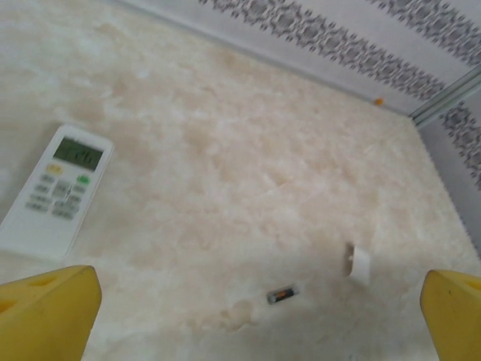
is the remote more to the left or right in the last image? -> left
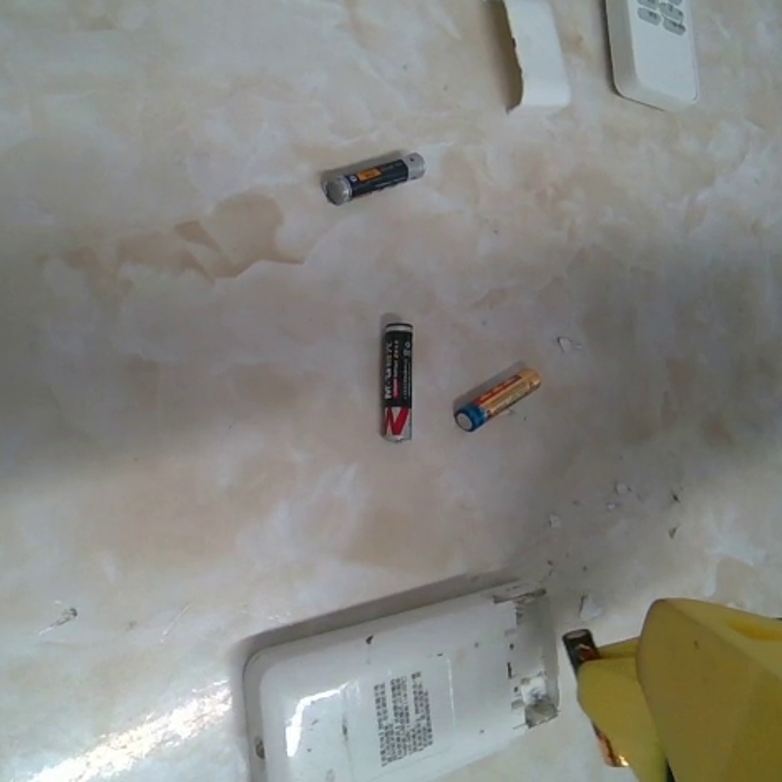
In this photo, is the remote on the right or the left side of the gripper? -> right
